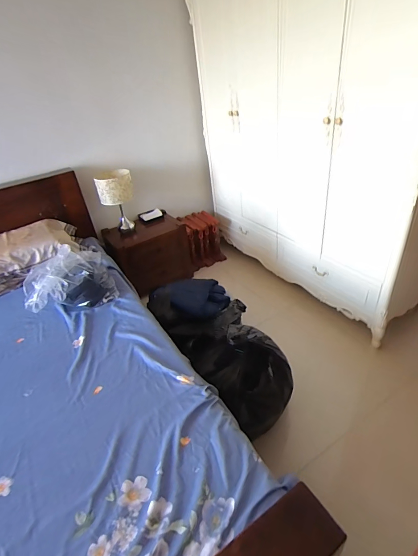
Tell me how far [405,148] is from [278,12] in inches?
37.22

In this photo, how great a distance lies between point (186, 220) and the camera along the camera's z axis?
2806 mm

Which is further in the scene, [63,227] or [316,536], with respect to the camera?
[63,227]

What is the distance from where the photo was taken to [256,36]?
171.7 centimetres

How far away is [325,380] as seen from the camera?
189.4cm

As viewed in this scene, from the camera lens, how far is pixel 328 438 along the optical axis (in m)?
1.72

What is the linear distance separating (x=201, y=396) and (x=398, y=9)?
5.073 ft

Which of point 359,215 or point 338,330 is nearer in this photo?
point 359,215

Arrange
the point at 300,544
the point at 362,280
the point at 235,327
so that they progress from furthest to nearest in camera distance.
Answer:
the point at 362,280
the point at 235,327
the point at 300,544

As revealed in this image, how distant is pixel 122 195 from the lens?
7.099 ft

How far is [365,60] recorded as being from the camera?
1.28 m

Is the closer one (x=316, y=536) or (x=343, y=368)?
(x=316, y=536)

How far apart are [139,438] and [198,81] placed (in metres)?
2.43

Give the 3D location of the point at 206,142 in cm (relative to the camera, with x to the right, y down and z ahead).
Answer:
(-2.0, -111.7, 255.5)

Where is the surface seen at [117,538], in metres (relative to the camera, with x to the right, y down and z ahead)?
(-0.225, 0.646, 0.767)

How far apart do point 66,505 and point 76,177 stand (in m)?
1.88

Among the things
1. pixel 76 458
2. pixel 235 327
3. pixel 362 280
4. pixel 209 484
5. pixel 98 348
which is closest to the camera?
pixel 209 484

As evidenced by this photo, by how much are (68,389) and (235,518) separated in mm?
732

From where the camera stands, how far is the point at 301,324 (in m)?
2.06

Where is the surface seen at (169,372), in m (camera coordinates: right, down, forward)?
(-0.151, 0.360, 1.175)

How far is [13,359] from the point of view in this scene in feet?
4.36

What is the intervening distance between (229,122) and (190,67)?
56.1 centimetres

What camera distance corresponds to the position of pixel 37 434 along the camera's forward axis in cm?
101.7
